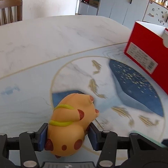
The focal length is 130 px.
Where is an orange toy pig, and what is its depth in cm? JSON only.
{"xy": [72, 125], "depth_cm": 12.6}
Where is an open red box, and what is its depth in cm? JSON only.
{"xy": [161, 62], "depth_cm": 25.5}
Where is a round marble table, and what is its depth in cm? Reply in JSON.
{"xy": [0, 52], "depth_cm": 28.5}
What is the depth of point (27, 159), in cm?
6.2
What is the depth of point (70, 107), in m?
0.132
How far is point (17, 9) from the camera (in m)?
0.807
